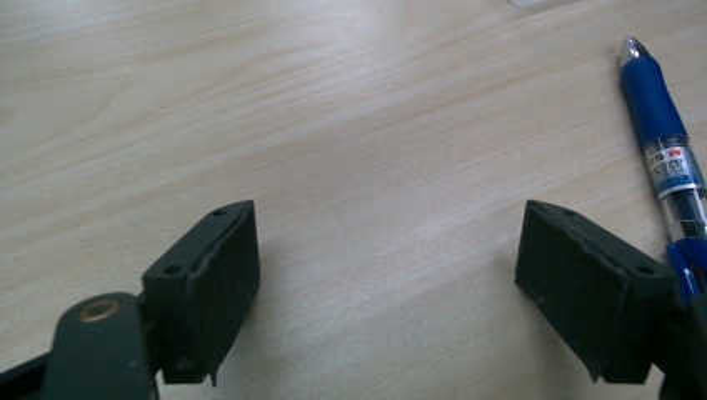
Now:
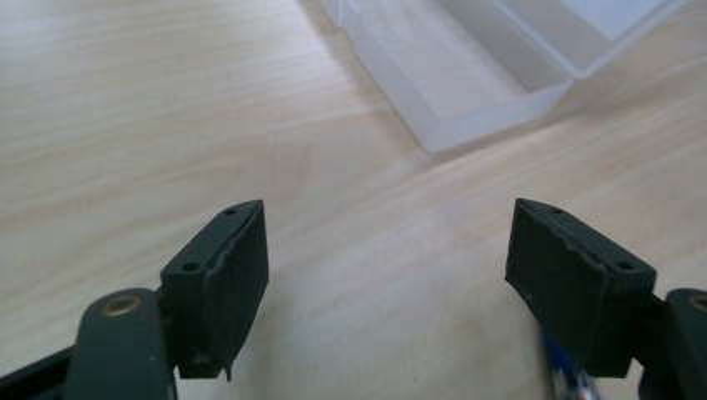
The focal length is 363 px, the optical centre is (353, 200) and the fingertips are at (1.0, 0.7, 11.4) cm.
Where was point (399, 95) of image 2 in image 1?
out of view
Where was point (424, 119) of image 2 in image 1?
out of view
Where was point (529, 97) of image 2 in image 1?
out of view
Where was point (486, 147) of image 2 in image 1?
[570, 3]
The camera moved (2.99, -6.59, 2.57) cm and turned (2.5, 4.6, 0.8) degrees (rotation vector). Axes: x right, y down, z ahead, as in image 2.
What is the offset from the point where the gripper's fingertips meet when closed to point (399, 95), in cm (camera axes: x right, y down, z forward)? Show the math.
Same point in image 1: out of view, so can't triangulate
Depth ~ 15.9 cm
Right of the camera = (x - centre x) * depth / focal length = (399 - 353) * 15.9 / 363 = 2.0 cm
Down from the camera = (y - centre y) * depth / focal length = (95 - 200) * 15.9 / 363 = -4.6 cm
From the fingertips = (right, down, depth) - fingertips = (2.0, -4.6, 15.9) - (1.0, 0.7, 11.4) = (1.0, -5.3, 4.5) cm
Would the fingertips close on that exact spot? no
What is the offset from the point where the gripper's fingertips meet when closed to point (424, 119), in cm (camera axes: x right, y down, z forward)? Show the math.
Same point in image 1: out of view, so can't triangulate
Depth ~ 15.0 cm
Right of the camera = (x - centre x) * depth / focal length = (424 - 353) * 15.0 / 363 = 2.9 cm
Down from the camera = (y - centre y) * depth / focal length = (119 - 200) * 15.0 / 363 = -3.3 cm
From the fingertips = (right, down, depth) - fingertips = (2.9, -3.3, 15.0) - (1.0, 0.7, 11.4) = (1.9, -4.0, 3.6) cm
Would the fingertips close on that exact spot? no
